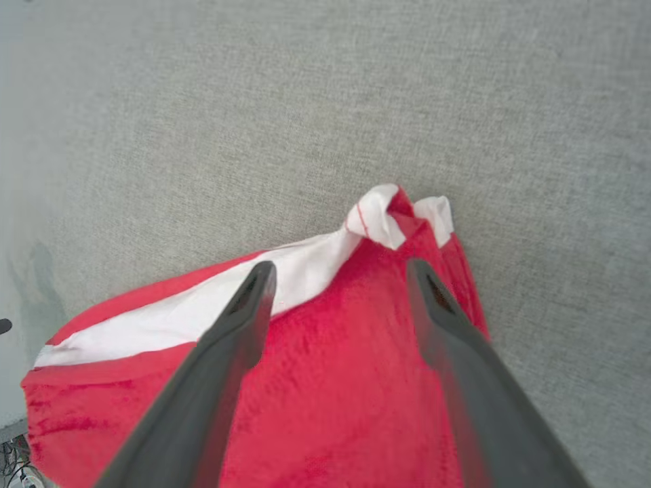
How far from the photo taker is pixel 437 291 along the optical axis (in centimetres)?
9.2

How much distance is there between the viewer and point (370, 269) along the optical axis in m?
0.152

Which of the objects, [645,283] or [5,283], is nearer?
[645,283]

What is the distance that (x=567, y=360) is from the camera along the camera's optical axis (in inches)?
4.76

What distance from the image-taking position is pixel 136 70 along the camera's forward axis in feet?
0.697

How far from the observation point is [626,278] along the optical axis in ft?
0.374

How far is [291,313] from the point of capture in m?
0.167

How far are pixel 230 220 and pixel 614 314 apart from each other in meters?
0.174

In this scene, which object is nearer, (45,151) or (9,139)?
(45,151)

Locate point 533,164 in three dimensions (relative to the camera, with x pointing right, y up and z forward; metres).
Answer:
(0.080, 0.030, 0.126)

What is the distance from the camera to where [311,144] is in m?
0.165

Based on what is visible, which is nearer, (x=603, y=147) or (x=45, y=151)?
(x=603, y=147)

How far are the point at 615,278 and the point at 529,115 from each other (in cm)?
6.7

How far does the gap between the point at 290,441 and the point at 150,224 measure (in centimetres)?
15.2

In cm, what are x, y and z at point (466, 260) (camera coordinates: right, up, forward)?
(5.8, -0.7, 13.6)

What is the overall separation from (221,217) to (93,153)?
5.13 inches

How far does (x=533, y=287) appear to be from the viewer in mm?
126
